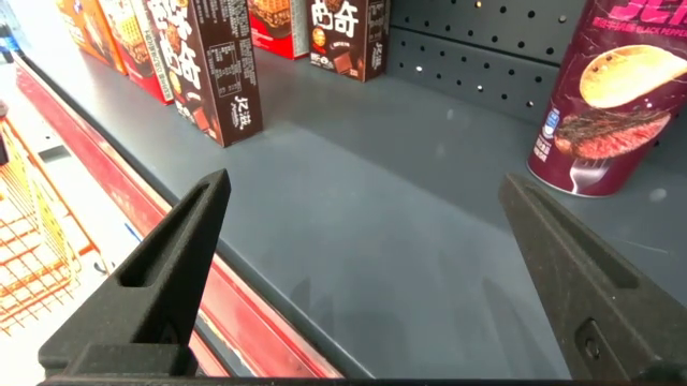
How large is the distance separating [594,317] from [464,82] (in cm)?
37.3

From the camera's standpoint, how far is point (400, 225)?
26.3cm

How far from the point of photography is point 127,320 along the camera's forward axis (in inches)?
2.63

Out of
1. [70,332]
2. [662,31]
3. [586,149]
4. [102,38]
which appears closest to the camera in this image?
[70,332]

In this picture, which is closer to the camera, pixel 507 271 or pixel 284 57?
pixel 507 271

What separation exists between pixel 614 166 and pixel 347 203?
0.670 feet

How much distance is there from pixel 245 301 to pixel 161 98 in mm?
289

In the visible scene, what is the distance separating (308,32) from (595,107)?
1.140 ft

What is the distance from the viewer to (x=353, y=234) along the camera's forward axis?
0.839 feet

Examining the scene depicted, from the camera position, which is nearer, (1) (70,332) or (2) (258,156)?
(1) (70,332)

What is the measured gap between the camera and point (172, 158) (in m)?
0.32

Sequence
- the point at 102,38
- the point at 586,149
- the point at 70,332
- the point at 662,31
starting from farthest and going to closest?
the point at 102,38 > the point at 586,149 > the point at 662,31 > the point at 70,332

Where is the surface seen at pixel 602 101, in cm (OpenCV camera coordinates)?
(17.6, -6.3, 24.0)

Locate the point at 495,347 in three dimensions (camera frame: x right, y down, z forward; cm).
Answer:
(8.3, 8.6, 19.2)

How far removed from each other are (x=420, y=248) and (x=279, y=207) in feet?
0.36

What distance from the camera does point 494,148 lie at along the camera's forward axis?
0.34 meters

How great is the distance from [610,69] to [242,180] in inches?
10.93

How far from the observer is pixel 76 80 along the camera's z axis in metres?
0.45

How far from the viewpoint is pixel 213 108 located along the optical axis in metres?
0.31

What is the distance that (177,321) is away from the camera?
0.267 feet

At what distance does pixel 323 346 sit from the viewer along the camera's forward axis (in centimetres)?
19.0

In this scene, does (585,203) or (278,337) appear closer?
(278,337)

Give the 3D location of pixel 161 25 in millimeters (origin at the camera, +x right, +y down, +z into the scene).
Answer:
(-163, -148, 308)
